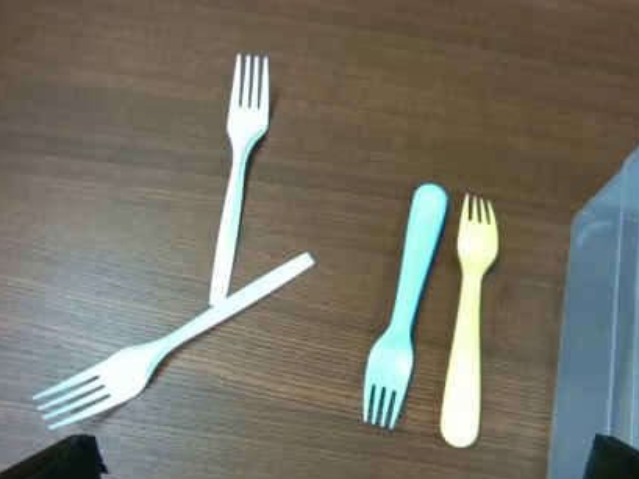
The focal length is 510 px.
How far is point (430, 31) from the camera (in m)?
0.384
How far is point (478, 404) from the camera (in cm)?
29.1
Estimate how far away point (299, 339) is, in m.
0.299
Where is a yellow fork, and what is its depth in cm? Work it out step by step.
Position in the image: (466, 319)
Endpoints: (456, 447), (482, 200)
Size in the image = sqrt((482 - 456)^2 + (447 - 200)^2) = 248 px
Real size: about 15.8 cm
Distance from the camera = focal length * real size / size in the image = 510 * 15.8 / 248 = 32.5 cm
